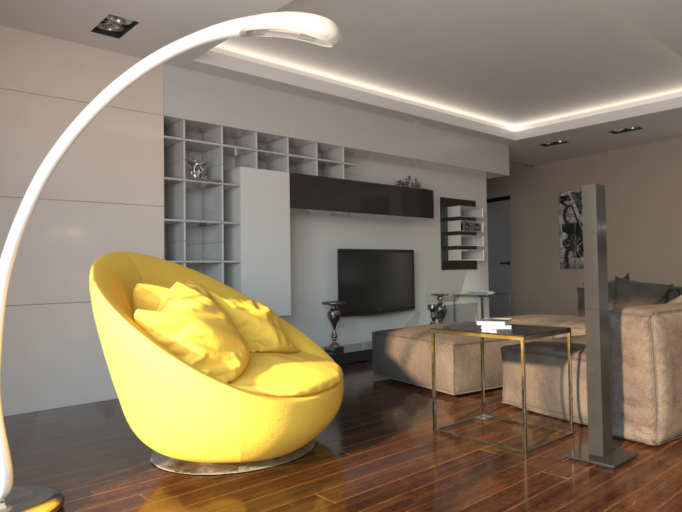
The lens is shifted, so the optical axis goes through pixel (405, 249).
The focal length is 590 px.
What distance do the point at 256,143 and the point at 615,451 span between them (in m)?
3.73

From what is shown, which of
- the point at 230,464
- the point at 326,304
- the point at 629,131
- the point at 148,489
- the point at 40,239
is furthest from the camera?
the point at 629,131

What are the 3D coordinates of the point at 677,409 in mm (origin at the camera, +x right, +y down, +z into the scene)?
(1339, 784, 2884)

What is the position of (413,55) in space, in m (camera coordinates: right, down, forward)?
(0.07, -1.64, 4.95)

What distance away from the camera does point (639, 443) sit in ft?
9.59

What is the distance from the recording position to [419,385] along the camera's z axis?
4.29m

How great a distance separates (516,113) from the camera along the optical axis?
22.4 feet

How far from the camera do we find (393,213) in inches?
244

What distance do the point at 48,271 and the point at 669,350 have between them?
3.83 metres

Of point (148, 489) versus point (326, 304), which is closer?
point (148, 489)

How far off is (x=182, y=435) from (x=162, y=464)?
20.9 inches

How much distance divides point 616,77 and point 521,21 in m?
1.75

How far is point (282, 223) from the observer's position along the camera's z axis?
520 centimetres

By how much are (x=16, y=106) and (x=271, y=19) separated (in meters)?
2.78

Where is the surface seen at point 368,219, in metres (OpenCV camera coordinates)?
(-0.40, -0.34, 6.44)

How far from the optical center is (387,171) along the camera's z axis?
6.67 meters

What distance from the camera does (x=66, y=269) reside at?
13.1 feet

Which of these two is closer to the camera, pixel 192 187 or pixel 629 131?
pixel 192 187

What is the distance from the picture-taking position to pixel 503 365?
147 inches

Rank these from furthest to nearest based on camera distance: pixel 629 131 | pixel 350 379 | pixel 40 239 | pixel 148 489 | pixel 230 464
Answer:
pixel 629 131 > pixel 350 379 > pixel 40 239 > pixel 230 464 > pixel 148 489

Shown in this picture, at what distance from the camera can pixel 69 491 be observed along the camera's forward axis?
241 cm

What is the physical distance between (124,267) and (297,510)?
4.94 ft

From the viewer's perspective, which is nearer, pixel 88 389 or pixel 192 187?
pixel 88 389
